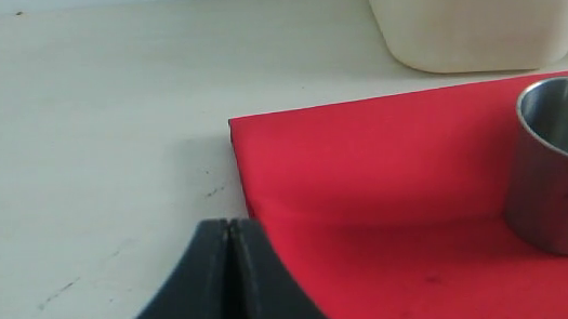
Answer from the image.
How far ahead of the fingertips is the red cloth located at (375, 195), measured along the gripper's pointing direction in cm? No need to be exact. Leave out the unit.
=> 21
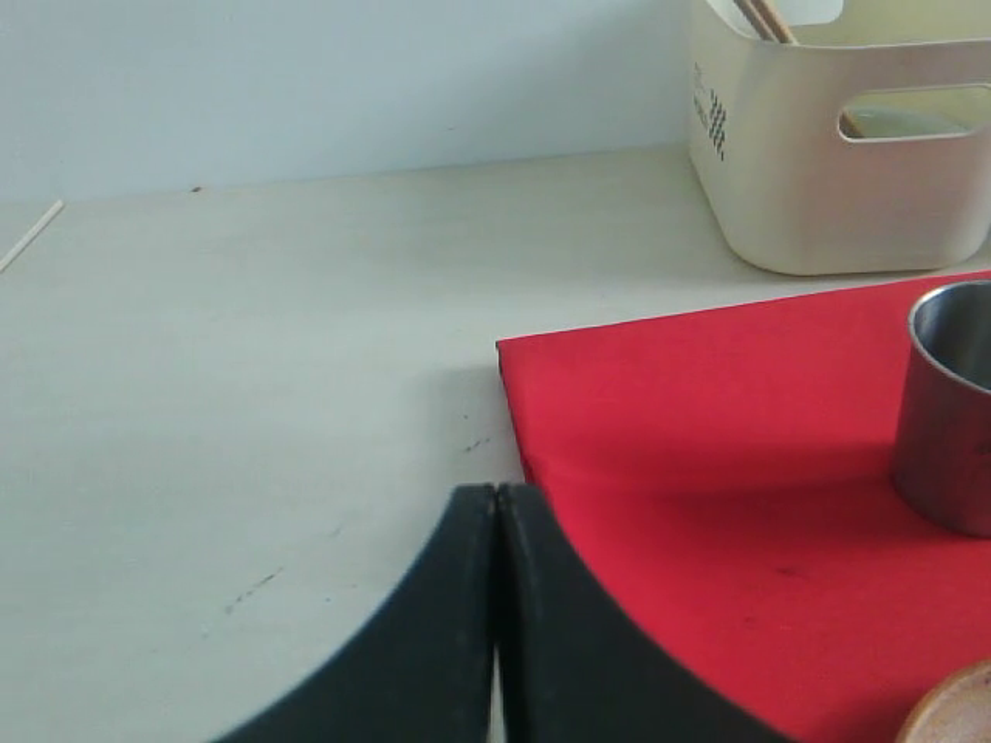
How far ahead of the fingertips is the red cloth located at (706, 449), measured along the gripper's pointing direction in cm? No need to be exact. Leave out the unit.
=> 21
